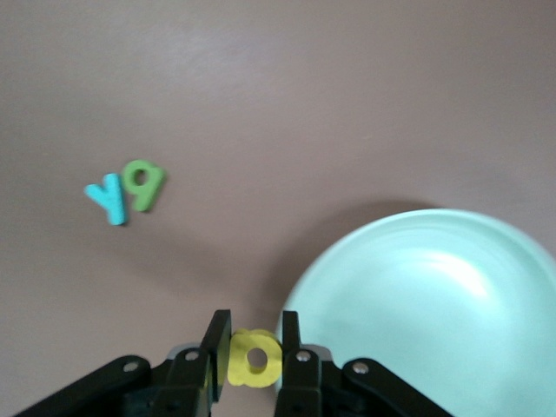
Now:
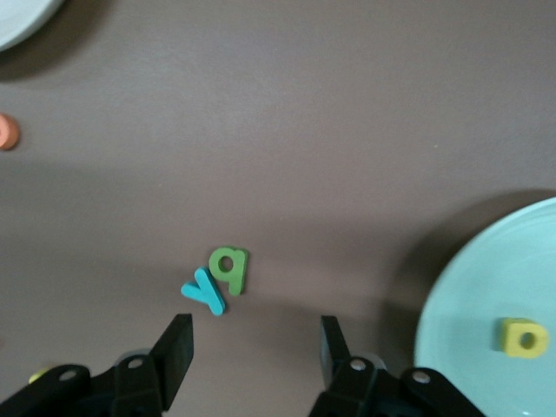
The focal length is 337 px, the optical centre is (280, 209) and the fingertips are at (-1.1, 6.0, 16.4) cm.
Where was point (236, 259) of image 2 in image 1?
[152, 176]
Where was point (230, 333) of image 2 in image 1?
[121, 246]
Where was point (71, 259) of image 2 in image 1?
out of view
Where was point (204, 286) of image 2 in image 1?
[111, 191]
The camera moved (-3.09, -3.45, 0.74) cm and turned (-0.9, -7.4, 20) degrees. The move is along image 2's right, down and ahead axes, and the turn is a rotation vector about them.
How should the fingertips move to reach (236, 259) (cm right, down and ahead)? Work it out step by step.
Same point in image 1: (152, 176)
Lens distortion: small
Without the rotation = (152, 176) rotated by (0.9, 7.4, -20) degrees = (195, 209)
Parallax in y = 209 - 259 = -50 px
Pixels from centre = 209 - 209 = 0 px
Depth = (focal length * move down - pixels from centre * move ahead) / parallax = (337 * (-3.45) - 0 * 0.74) / (-50) = (-1162.65 - 0) / (-50) = -1162.65 / (-50) = 23.3 cm
Right of the camera = (x - centre x) * depth / focal length = (236 - 280) * 23.3 / 337 = -3.0 cm
Down from the camera = (y - centre y) * depth / focal length = (259 - 209) * 23.3 / 337 = 3.5 cm
Offset = (right, down, depth) - fingertips = (-3.0, 3.5, 23.3) - (-1.1, 6.0, 16.4) = (-1.9, -2.5, 6.9) cm
Between the fingers? no
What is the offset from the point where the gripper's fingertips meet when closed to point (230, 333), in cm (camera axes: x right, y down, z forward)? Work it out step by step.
Same point in image 1: (121, 246)
Lens distortion: small
Without the rotation = (121, 246) rotated by (0.9, 7.4, -20) degrees = (191, 281)
Parallax in y = 281 - 333 = -52 px
Pixels from centre = 281 - 209 = 72 px
Depth = (focal length * move down - pixels from centre * move ahead) / parallax = (337 * (-3.45) - 72 * 0.74) / (-52) = (-1162.65 - 53.28) / (-52) = -1215.93 / (-52) = 23.4 cm
Right of the camera = (x - centre x) * depth / focal length = (230 - 280) * 23.4 / 337 = -3.5 cm
Down from the camera = (y - centre y) * depth / focal length = (333 - 209) * 23.4 / 337 = 8.6 cm
Offset = (right, down, depth) - fingertips = (-3.5, 8.6, 23.4) - (-1.1, 6.0, 16.4) = (-2.4, 2.6, 7.0) cm
Between the fingers? no
